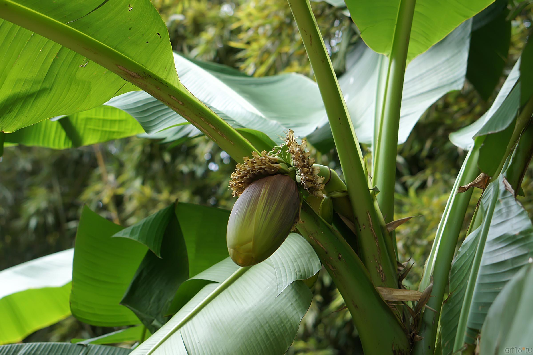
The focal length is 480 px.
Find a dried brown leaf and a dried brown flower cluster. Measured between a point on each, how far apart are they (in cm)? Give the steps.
Dried brown leaf: pixel (398, 294), depth ≈ 92.8 cm
Dried brown flower cluster: pixel (305, 166), depth ≈ 85.2 cm
Gap in the image plane ≈ 31.2 cm
Depth gap = 92.8 − 85.2 = 7.6 cm
Total distance = √(gap in the image plane² + depth gap²) = √(31.2² + 7.6²) = 32.1 cm
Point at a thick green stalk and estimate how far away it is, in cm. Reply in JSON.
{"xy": [444, 252], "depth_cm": 99.8}
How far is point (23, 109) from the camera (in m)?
0.99
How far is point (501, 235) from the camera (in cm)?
79.2
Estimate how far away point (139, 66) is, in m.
0.92
